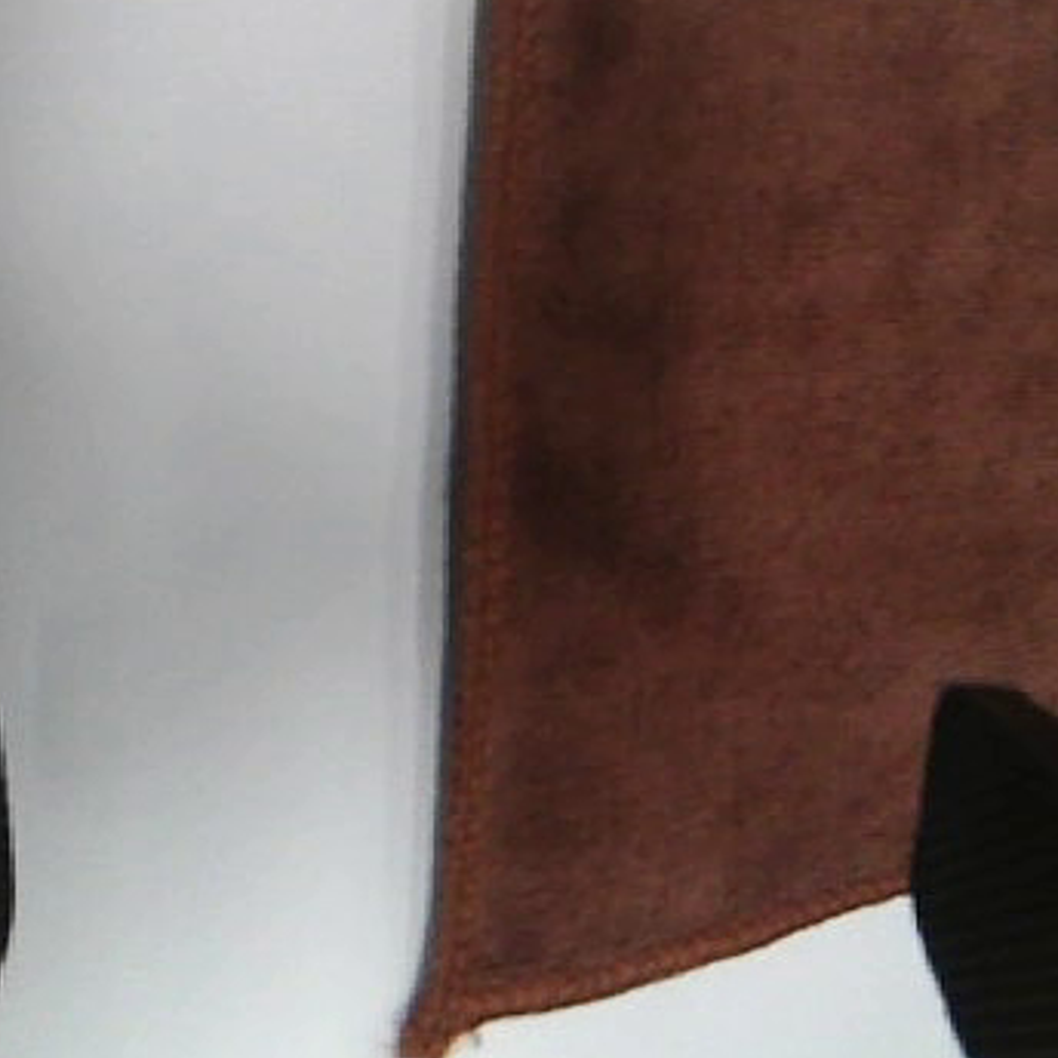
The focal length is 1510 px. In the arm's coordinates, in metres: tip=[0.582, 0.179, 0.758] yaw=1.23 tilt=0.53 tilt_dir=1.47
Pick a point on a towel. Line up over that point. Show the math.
Towel: at (961, 287)
Going straight down, the gripper lands at: (289, 653)
Gap right in the picture ≈ 0.090 m
Gap up in the picture ≈ 0.030 m
Picture right, in the arm's axes = (cos(yaw), sin(yaw)) = (cos(1.23), sin(1.23)) = (0.334, 0.942)
Picture up, in the arm's axes = (-sin(yaw), cos(yaw)) = (-0.942, 0.334)
Move = gap right × picture right + gap up × picture up = 0.090 × (0.334, 0.942) + 0.030 × (-0.942, 0.334) = (0.002, 0.095) m
Goal = tip + move = (0.582, 0.179) + (0.002, 0.095) = (0.584, 0.274) m
Distance to move = √(0.002² + 0.095²) = 0.095 m
Lined up before the move (within 0.02 m)? 0.095 ≥ 0.02, so no
